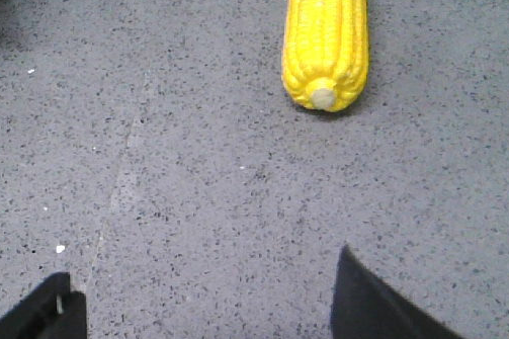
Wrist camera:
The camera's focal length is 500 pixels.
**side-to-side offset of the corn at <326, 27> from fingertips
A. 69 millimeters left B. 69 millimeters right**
B

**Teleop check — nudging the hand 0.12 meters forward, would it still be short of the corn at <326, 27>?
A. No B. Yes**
B

